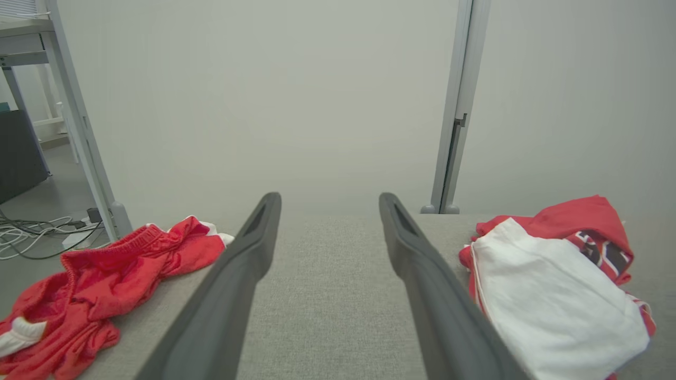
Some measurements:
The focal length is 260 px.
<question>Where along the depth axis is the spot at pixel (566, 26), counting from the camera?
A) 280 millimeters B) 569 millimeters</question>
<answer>B)</answer>
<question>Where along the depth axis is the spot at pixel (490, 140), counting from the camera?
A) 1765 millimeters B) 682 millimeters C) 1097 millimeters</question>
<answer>B)</answer>
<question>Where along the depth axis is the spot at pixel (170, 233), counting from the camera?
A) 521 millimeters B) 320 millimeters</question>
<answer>B)</answer>
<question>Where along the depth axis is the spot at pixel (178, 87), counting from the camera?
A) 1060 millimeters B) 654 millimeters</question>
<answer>B)</answer>
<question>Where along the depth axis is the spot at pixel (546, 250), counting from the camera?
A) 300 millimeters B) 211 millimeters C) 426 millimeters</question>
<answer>B)</answer>
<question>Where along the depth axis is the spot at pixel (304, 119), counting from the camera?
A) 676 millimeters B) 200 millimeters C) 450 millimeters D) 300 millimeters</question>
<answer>A)</answer>
